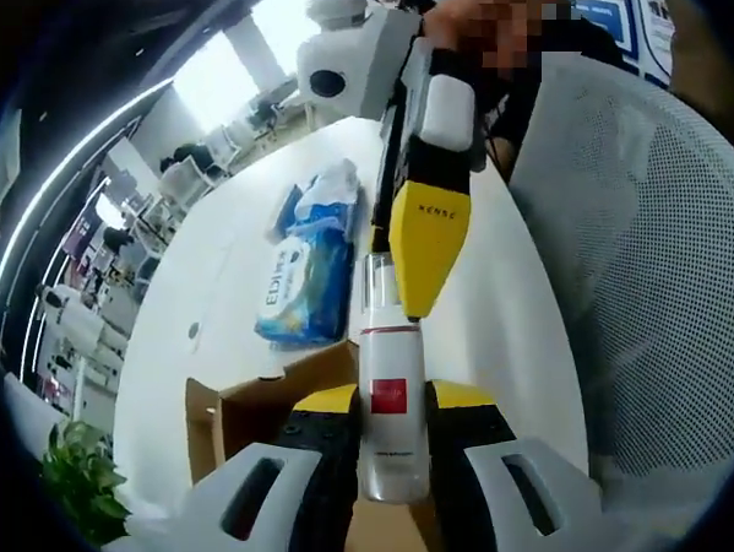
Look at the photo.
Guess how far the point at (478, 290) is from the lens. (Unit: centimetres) 25.5 cm.
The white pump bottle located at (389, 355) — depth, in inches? 4.2 in.
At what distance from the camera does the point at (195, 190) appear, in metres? 2.547 m.
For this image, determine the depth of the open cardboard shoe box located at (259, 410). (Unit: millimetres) 231 mm.
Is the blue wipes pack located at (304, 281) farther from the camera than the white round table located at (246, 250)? No.
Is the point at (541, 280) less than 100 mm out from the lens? No.
